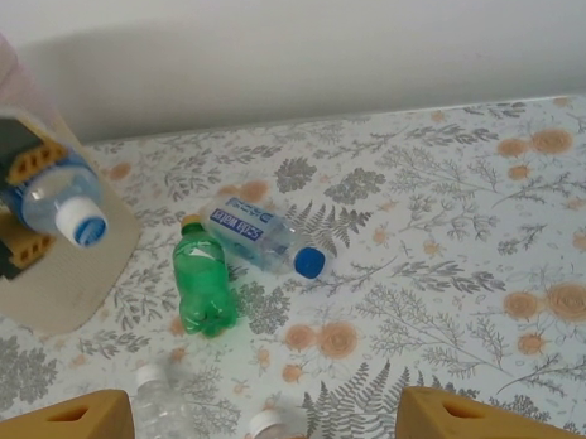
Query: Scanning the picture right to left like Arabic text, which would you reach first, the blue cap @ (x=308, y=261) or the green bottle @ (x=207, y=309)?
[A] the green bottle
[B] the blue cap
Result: [B] the blue cap
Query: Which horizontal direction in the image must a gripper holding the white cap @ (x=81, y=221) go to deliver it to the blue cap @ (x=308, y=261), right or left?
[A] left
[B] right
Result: [B] right
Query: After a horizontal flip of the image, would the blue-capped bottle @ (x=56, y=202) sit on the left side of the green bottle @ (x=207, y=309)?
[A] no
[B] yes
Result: [A] no
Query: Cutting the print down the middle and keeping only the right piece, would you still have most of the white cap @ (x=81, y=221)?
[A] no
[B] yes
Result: [A] no
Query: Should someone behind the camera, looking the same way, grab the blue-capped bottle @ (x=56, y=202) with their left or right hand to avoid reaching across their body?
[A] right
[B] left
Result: [B] left
